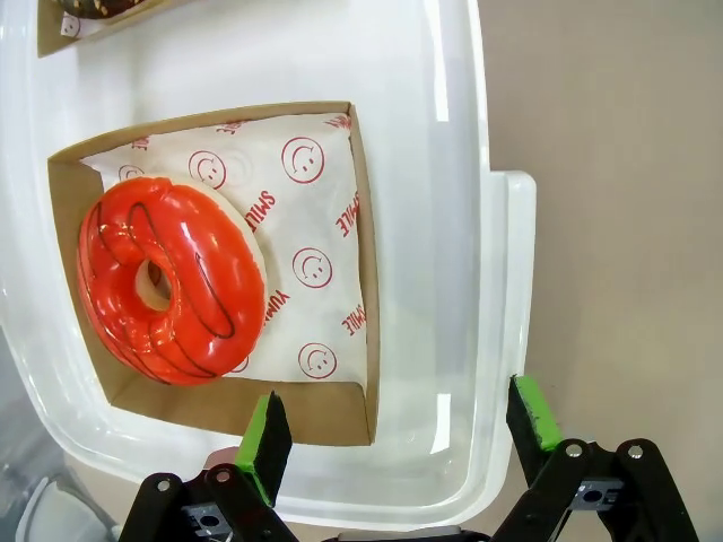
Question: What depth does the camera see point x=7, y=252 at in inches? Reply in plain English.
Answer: Close to 7.4 inches.

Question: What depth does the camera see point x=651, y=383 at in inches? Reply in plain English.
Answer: Close to 6.7 inches.

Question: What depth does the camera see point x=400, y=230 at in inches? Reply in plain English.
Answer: Close to 6.2 inches.

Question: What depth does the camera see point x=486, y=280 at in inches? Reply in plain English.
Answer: Close to 5.6 inches.

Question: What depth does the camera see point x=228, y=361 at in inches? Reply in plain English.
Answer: Close to 6.1 inches.

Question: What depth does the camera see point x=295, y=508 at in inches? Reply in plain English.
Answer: Close to 7.7 inches.

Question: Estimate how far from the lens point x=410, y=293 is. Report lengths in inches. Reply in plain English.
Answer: Around 6.5 inches.

